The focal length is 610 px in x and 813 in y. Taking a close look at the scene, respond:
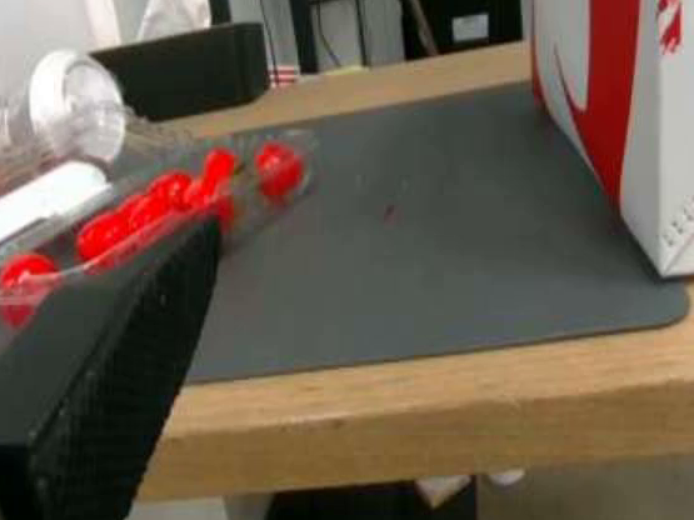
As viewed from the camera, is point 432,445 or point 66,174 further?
point 66,174

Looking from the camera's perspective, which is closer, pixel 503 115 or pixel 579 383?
pixel 579 383

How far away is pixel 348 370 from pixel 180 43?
64.7 cm

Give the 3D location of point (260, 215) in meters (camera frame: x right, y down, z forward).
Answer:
(-0.050, -0.020, 0.366)

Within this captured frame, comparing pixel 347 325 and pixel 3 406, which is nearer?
pixel 3 406

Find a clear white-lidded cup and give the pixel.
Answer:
(51, 106)

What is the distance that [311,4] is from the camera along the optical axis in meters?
1.84

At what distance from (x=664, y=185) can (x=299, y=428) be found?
0.459 feet

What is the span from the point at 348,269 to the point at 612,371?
14.0 cm

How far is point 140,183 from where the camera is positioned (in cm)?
42.3

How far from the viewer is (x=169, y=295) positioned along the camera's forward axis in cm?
10.4

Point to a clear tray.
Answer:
(101, 213)

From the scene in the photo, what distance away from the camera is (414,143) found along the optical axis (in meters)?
0.46

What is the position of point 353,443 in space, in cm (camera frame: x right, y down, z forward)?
(0.3, 4.5, 20.5)

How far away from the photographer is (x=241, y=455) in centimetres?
21.4

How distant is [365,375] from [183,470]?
0.07 m

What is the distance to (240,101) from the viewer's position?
0.80m

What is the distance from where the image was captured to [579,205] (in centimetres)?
29.6

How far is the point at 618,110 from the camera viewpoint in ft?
0.75
